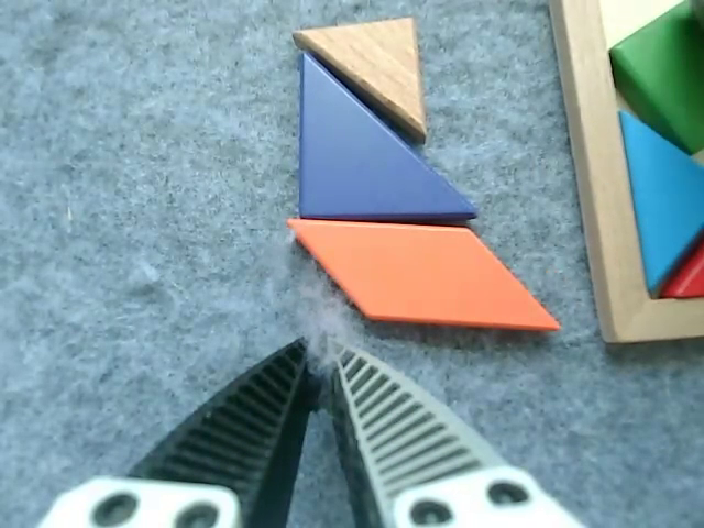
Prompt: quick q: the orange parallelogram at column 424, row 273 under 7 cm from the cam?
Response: no

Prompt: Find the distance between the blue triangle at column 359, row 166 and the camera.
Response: 13.0 cm

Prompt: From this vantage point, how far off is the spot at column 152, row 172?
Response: 14.2 cm

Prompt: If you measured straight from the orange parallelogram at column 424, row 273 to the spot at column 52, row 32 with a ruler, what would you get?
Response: 13.2 cm

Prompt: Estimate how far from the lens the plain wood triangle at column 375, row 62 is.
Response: 13.3 cm

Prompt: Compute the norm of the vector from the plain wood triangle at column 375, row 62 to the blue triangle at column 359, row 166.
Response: 2.9 cm

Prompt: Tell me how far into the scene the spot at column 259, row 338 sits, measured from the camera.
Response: 13.5 cm

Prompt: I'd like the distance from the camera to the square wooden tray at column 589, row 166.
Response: 12.8 cm

